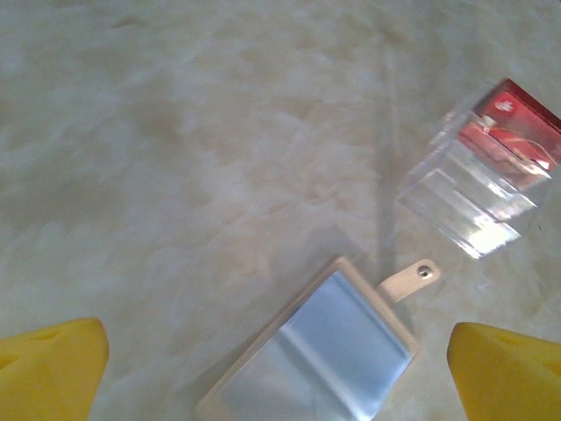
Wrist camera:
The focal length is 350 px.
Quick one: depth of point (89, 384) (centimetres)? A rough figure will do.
Roughly 9 centimetres from the viewpoint.
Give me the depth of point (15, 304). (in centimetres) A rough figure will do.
Somewhere near 22 centimetres.
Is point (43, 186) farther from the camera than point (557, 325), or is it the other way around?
Point (557, 325) is the farther one.
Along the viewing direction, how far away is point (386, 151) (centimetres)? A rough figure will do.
Its depth is about 34 centimetres.
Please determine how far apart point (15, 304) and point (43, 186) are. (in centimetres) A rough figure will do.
That's roughly 8 centimetres.
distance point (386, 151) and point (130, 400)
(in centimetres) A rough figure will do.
Just about 30 centimetres.
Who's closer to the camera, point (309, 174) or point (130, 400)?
I'd say point (130, 400).
